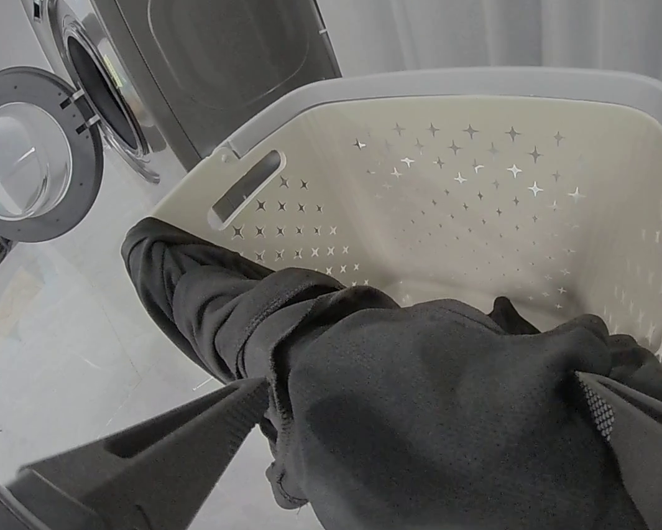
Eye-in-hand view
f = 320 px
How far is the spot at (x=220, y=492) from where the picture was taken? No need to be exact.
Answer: 46 cm
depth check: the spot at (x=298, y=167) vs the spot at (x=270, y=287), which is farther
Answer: the spot at (x=298, y=167)
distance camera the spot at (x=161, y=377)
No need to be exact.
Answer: 68 cm
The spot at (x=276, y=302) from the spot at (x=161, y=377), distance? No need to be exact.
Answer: 65 cm
